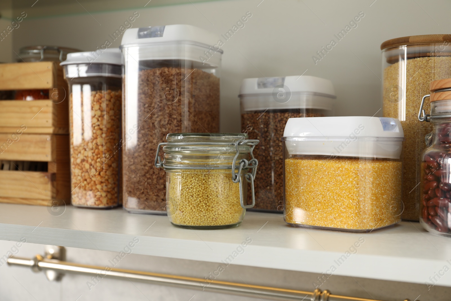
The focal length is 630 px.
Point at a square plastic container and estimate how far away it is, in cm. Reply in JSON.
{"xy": [273, 120], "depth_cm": 65.7}
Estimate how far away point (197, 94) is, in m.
0.658
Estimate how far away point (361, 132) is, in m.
0.549
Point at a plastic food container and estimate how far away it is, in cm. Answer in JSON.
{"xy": [164, 102], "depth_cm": 64.2}
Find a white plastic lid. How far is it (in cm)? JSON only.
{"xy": [345, 136], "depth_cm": 55.2}
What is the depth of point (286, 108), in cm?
65.3
